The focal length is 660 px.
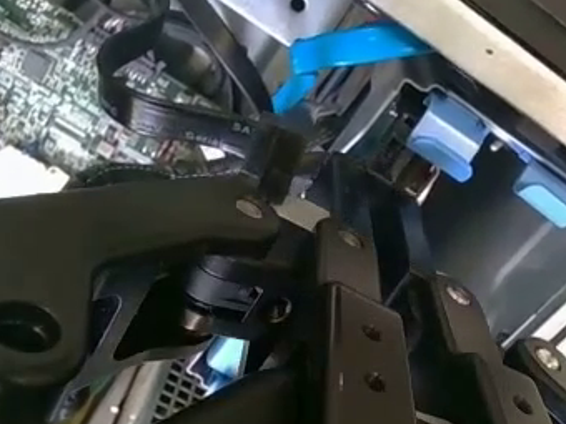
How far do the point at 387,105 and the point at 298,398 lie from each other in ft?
0.297

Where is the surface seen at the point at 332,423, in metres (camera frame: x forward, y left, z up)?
(0.074, -0.006, -0.024)

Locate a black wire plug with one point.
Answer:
[247,137]

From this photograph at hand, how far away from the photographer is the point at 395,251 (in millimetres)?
140

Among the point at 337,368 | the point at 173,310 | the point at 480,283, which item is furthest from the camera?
the point at 480,283

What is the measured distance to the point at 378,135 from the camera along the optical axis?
0.535ft

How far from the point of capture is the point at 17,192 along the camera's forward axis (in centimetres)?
33.0

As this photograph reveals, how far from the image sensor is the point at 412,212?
0.154m

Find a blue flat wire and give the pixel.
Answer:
(352, 52)

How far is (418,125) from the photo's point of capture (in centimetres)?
15.3

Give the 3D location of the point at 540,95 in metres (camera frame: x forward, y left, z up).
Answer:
(0.137, -0.055, 0.025)

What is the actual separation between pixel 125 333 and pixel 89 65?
0.223 meters

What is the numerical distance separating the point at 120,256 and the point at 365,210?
7.5cm

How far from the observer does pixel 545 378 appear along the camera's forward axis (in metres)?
0.109

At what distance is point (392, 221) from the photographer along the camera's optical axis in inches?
5.85

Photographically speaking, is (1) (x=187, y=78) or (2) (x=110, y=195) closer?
(2) (x=110, y=195)

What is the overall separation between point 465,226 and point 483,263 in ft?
0.065

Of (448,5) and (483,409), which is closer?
(483,409)

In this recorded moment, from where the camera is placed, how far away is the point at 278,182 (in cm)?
13.5
